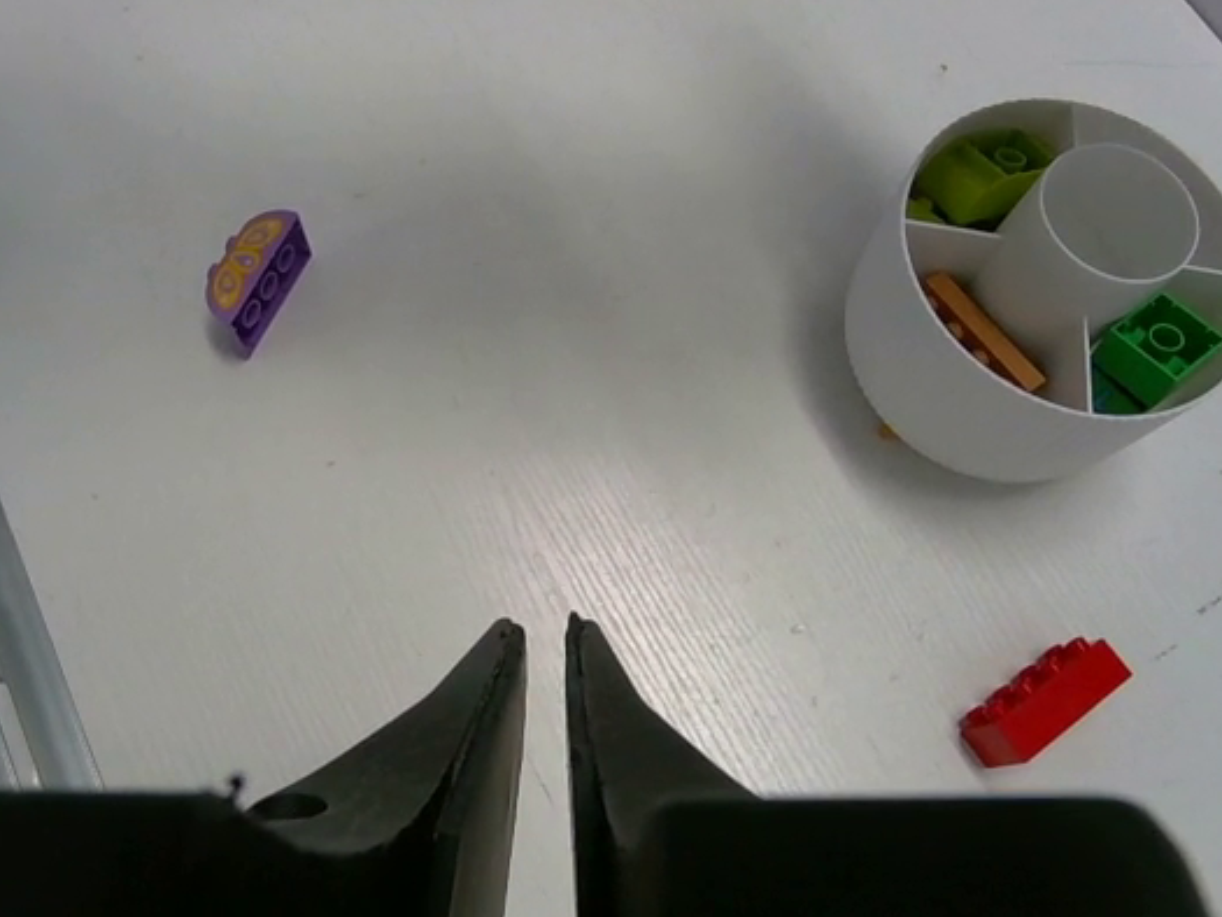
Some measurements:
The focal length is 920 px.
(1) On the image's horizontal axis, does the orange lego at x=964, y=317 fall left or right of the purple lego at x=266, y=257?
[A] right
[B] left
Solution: [A]
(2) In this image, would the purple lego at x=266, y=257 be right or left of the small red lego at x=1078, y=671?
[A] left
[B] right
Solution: [A]
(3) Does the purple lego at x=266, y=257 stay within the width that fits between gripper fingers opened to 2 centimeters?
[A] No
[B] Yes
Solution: [A]
